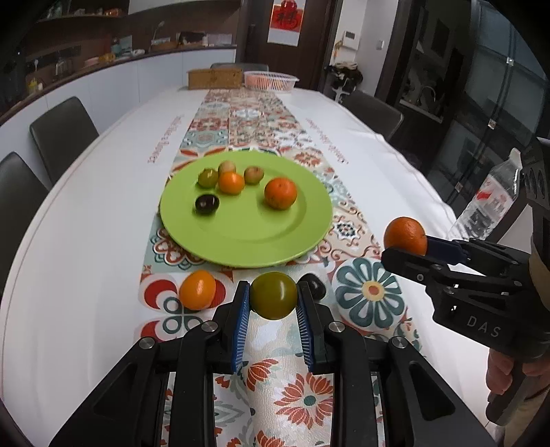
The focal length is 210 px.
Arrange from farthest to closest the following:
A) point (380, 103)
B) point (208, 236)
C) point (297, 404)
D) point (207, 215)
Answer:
point (380, 103), point (207, 215), point (208, 236), point (297, 404)

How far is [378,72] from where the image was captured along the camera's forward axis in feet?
4.318

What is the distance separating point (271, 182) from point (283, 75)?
3.250 ft

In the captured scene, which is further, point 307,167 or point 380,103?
point 380,103

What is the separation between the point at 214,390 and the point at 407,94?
2644 millimetres

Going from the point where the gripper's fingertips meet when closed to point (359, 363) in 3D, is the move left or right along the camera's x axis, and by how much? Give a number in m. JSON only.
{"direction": "right", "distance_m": 0.029}

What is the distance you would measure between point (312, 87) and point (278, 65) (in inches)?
18.51

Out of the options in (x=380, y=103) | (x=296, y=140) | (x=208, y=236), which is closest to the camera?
(x=208, y=236)

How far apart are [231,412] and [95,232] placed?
0.265 meters

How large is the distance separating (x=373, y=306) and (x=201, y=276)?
0.176 meters

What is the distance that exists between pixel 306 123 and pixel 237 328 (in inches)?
22.99

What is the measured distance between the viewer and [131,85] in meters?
1.093

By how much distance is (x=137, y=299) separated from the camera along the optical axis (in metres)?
0.169

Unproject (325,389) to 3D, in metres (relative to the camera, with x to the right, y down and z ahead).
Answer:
(0.045, 0.133, 0.140)

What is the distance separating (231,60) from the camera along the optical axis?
1.323 m

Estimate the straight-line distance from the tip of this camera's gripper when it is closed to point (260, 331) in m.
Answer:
0.066

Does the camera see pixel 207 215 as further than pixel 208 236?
Yes

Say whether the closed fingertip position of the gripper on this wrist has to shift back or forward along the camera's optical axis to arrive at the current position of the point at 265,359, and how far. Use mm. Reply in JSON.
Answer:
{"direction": "forward", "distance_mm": 24}

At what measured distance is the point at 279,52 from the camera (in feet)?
5.335

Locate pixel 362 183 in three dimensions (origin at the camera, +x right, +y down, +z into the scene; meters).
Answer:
(0.164, -0.092, 0.357)

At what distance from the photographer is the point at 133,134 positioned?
0.406 metres

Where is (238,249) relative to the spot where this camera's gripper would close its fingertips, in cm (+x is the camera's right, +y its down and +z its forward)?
(-3.4, -1.9, 7.8)

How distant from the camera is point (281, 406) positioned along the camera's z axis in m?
0.128

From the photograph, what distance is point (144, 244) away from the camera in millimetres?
212

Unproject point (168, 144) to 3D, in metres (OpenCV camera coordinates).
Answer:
(-0.214, -0.185, 0.372)

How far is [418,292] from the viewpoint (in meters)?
0.216

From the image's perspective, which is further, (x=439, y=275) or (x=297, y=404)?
(x=297, y=404)
